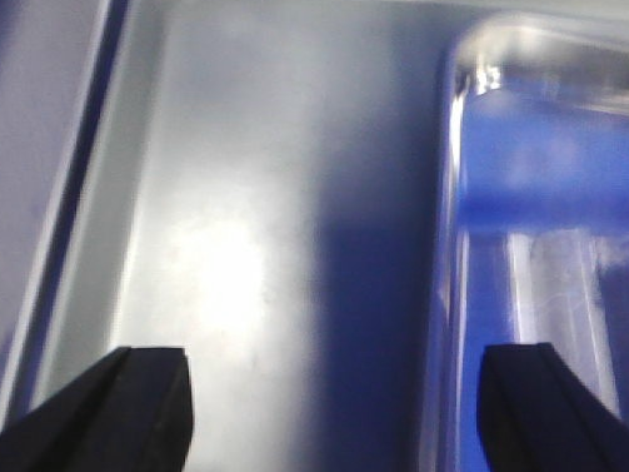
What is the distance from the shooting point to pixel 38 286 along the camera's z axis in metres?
0.19

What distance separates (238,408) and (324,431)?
28 mm

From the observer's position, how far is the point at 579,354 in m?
0.23

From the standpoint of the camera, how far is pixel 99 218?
7.65 inches

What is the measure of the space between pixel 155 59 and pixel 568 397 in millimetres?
192

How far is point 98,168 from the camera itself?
0.20 m

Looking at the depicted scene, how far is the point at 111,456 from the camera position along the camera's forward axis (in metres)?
0.08

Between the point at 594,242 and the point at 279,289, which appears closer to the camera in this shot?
the point at 279,289

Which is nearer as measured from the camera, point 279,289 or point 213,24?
point 279,289

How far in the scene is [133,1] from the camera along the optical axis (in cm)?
22.0

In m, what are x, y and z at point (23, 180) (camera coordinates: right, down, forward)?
(-0.093, -0.018, 0.199)

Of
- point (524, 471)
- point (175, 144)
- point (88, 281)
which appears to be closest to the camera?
point (524, 471)

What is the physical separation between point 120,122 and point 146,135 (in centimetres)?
1.3

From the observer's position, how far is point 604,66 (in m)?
0.23

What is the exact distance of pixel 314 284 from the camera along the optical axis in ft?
0.68

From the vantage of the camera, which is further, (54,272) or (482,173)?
(482,173)

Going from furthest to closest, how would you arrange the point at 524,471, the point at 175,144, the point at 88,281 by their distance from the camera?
the point at 175,144 > the point at 88,281 > the point at 524,471

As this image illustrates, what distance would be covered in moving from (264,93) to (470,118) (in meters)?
0.08

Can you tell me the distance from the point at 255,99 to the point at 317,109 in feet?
0.07

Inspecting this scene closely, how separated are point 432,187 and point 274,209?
0.06 metres

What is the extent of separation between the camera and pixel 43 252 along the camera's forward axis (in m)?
0.19

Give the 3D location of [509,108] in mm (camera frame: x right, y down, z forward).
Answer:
(75, -49, 234)

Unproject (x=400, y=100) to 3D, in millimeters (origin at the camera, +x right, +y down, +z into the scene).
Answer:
(32, -51, 229)
